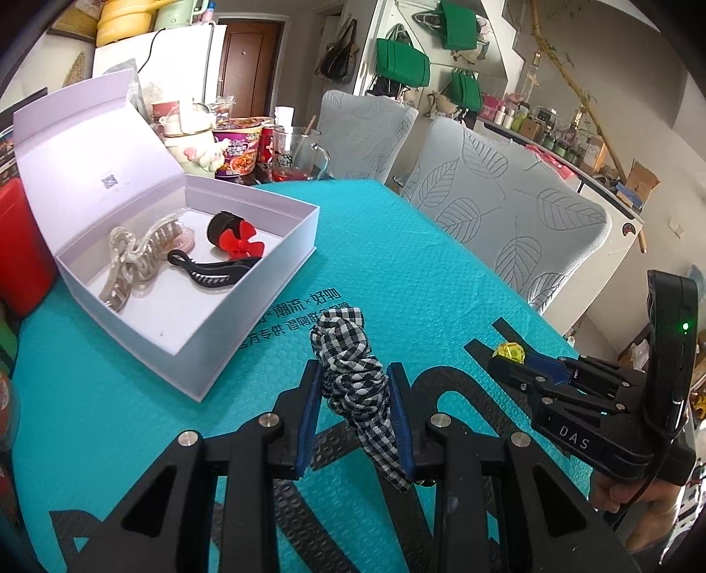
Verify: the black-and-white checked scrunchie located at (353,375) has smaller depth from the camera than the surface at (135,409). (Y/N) Y
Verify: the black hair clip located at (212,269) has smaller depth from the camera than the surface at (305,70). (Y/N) Y
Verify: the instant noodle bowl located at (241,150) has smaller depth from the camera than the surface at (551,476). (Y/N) N
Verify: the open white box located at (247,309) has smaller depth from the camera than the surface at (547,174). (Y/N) Y
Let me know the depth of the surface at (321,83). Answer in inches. Looks like 83.5 in.
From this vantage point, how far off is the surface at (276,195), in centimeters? Estimated at 29.1 cm.
